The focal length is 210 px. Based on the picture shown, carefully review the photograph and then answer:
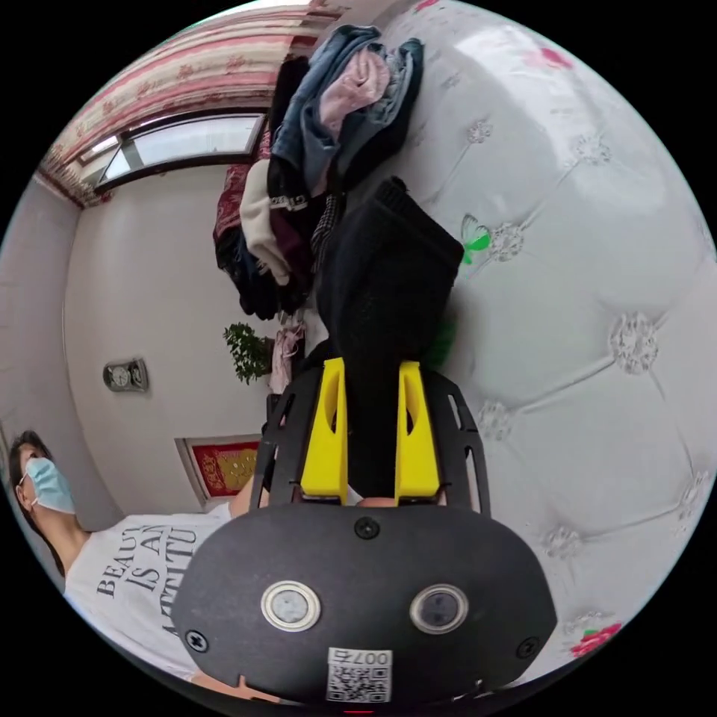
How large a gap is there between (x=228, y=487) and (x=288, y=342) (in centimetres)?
181.5

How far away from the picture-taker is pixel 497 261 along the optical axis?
4.86 inches

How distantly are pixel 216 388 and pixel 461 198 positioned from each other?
1.773 m

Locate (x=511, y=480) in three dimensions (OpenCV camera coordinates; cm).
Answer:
(11.0, 8.4, 11.3)

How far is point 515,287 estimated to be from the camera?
114 mm

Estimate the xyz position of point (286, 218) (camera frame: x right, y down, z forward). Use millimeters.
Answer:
(-174, -346, 407)

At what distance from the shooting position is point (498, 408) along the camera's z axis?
13.1cm

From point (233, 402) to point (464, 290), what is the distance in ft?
5.718

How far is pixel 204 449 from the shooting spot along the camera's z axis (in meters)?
1.472

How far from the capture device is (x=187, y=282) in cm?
116.9

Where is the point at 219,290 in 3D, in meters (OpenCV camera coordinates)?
(-1.039, -0.545, 1.292)

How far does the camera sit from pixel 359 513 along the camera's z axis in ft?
0.154

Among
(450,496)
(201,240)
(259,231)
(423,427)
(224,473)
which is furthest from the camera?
(224,473)

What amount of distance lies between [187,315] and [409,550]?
1.804 m

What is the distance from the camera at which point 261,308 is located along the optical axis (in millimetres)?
752

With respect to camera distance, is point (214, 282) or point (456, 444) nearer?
point (456, 444)

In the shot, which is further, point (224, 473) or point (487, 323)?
point (224, 473)

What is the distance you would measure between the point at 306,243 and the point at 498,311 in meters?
0.488

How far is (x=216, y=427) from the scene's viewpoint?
1.433 metres

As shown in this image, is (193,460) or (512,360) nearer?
(512,360)

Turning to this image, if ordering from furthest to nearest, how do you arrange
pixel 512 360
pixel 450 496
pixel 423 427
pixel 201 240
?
pixel 201 240
pixel 512 360
pixel 423 427
pixel 450 496

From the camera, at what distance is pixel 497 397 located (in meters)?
0.133

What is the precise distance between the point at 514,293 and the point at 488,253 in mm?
40
